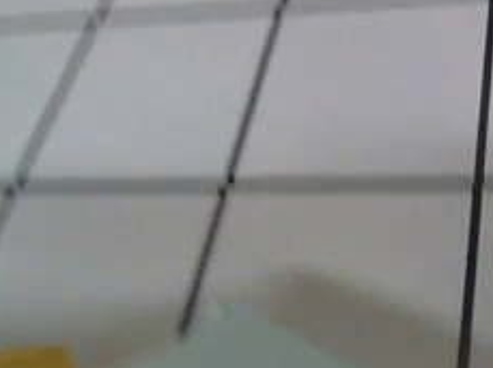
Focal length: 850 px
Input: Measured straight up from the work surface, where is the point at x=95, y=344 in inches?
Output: Its height is 0.0 in.
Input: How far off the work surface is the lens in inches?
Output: It's 10.1 in up.
